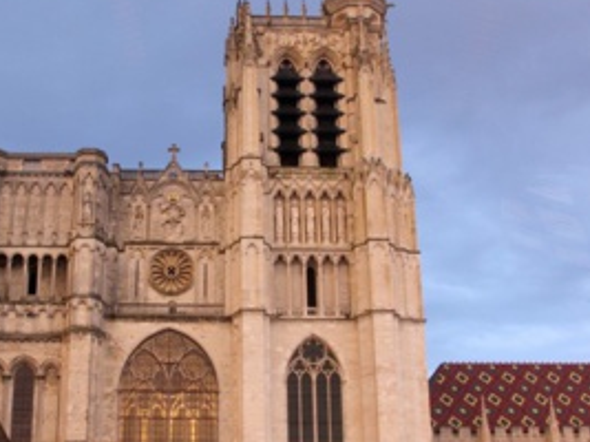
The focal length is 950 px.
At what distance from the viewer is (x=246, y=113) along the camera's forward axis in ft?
144

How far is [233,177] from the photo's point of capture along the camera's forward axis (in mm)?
43446

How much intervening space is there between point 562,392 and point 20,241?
102ft

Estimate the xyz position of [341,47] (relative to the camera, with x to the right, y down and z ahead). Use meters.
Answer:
(2.30, -8.74, 48.32)

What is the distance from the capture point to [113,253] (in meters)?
42.2

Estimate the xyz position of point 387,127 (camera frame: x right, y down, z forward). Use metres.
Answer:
(4.33, -4.42, 45.24)

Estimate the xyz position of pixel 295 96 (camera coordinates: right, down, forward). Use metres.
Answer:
(-0.03, -6.17, 47.17)

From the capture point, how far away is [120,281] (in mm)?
42123

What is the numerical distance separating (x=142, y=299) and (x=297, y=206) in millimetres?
8224

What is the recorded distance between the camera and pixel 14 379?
3947 cm

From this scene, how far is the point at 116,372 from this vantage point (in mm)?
40316

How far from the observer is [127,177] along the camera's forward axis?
44.1 meters

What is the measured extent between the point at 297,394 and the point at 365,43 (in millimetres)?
17436

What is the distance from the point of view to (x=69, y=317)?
3947 centimetres

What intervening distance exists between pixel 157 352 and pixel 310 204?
972 cm

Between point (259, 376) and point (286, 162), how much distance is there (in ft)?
38.6

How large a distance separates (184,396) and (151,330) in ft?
10.6

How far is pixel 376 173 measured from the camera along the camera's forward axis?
43113mm
